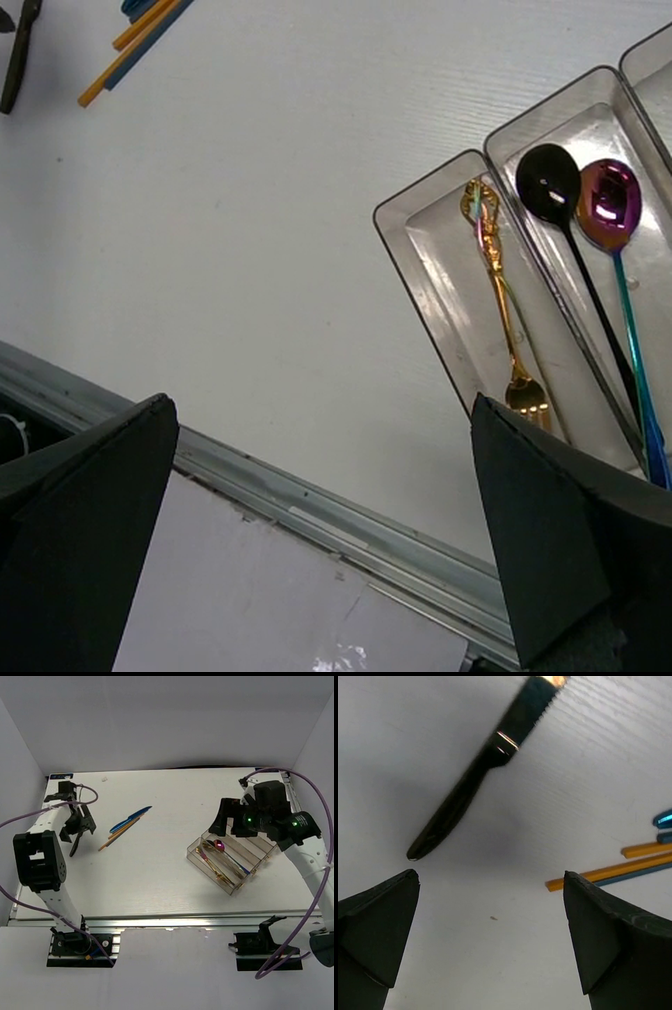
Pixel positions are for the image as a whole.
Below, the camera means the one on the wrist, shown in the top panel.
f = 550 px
To grasp the black spoon at (550, 184), the jaws have to slide right.
The left/right displacement of the gold fork at (501, 302) relative to the tool tip is 112mm to the right.
Looking down the gripper's axis, the fingertips are behind the black spoon at (550, 184) by 223mm.
From the hand's current position, the iridescent spoon at (609, 185) is to the right.
